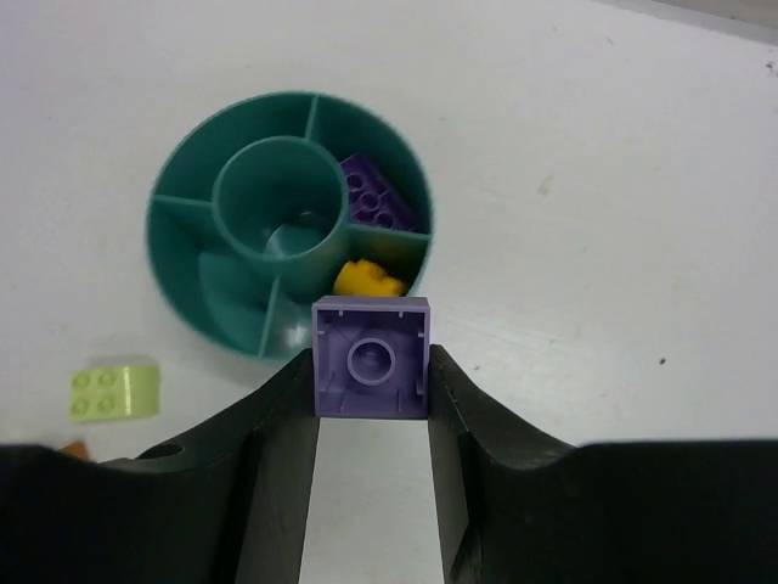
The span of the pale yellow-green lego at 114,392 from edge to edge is 3 centimetres.
